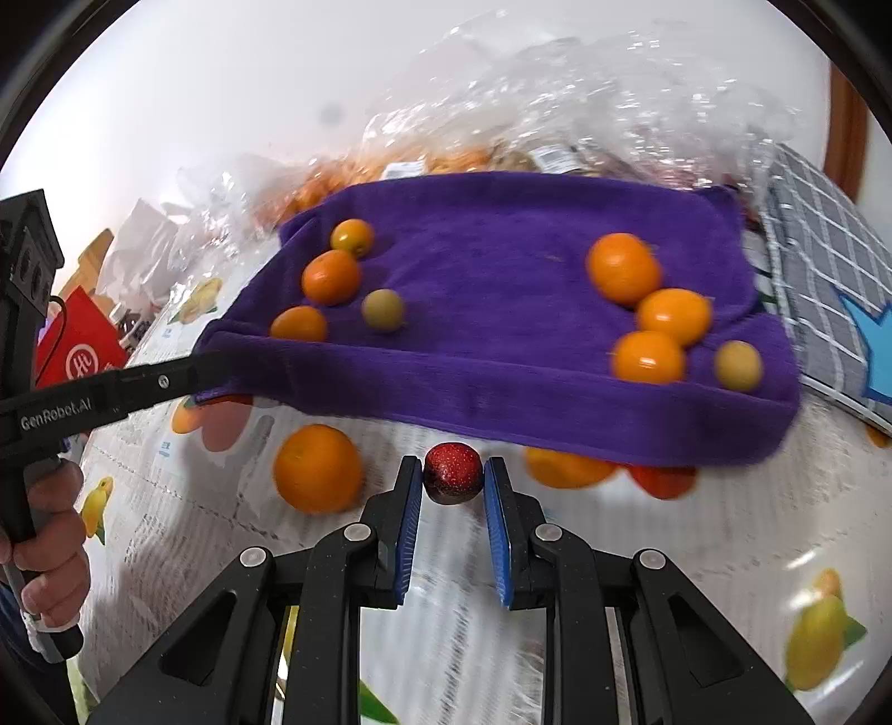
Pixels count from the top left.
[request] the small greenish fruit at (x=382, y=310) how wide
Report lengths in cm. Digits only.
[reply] 2.5
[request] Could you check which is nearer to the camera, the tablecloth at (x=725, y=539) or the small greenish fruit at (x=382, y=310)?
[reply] tablecloth
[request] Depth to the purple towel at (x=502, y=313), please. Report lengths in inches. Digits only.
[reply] 7.5
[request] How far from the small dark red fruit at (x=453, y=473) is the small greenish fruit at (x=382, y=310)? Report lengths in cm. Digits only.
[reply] 10.8
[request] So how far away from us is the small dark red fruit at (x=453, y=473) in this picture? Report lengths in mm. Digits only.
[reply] 115
